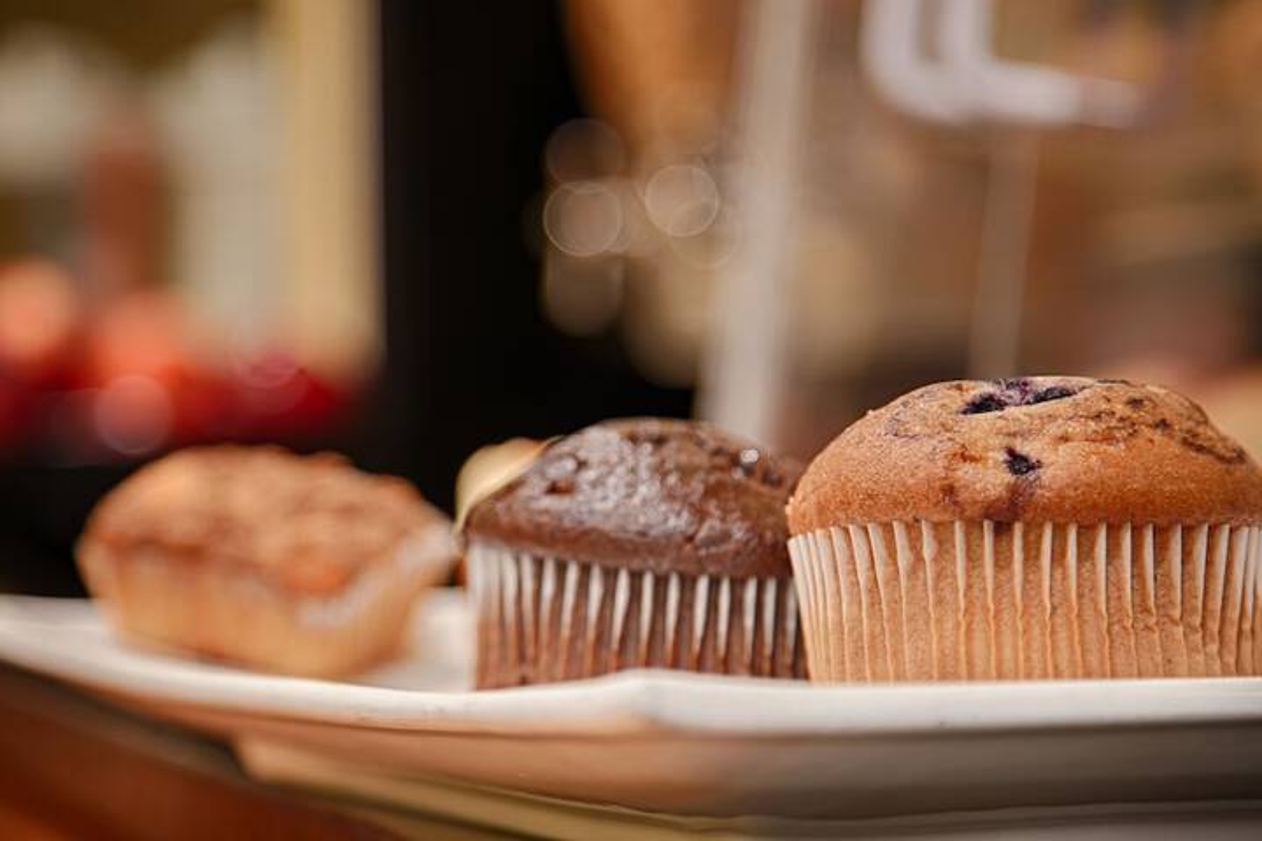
the muffin dome @ (647,500) z-depth: 480 millimetres
farther object (the spot at (349,638) | the white fluted paper cup @ (624,621)): the spot at (349,638)
foreground pick, the spot at (498,538) vs the spot at (1196,642): the spot at (1196,642)
